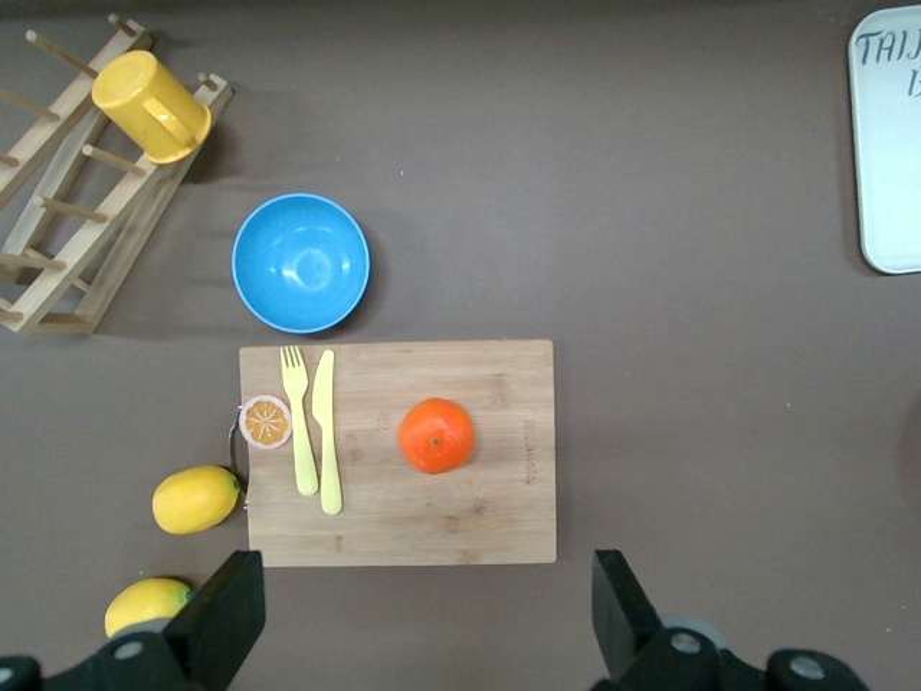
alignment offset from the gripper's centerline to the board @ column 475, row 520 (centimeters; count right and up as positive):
2, -15
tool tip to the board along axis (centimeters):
41
